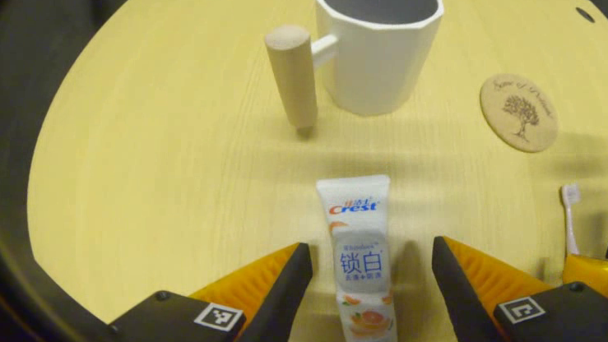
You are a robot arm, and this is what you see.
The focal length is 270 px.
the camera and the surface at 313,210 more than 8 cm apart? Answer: yes
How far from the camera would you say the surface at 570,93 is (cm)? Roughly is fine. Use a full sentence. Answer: Measured from the camera, the surface at 570,93 is 18 cm away.
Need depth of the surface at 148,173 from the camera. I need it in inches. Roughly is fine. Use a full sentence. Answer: The range from the camera to the surface at 148,173 is 9 in.
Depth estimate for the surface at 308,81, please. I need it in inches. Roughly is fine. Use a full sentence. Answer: The surface at 308,81 has a depth from the camera of 6 in.
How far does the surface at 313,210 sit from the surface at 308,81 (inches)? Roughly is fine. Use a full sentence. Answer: The straight-line distance between the surface at 308,81 and the surface at 313,210 is 4 in.
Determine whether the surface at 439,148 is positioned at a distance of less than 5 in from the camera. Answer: no
